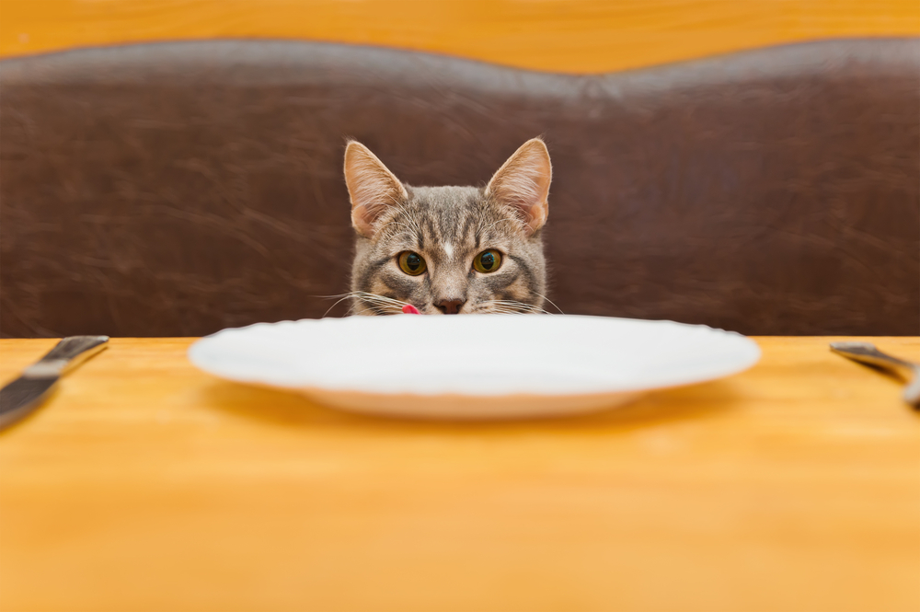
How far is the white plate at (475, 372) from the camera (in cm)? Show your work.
Opposite edges: (191, 362), (755, 362)
True size: about 23.7 cm
Size in the image = 755 - 191 = 564 px
Focal length: about 1500 px
Depth = focal length * true size / size in the image = 1500 * 23.7 / 564 = 63.0 cm
